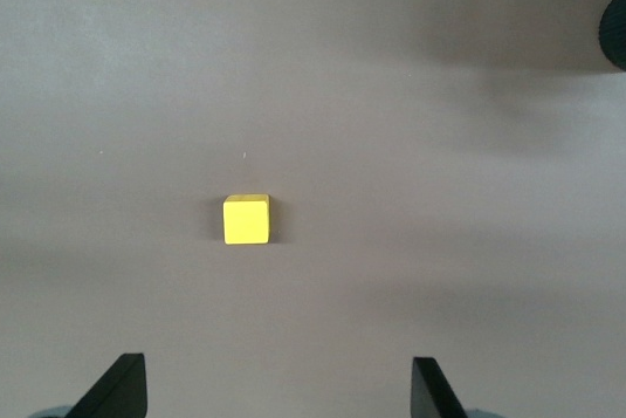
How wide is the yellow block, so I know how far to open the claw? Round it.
That'd be about 0.05 metres.

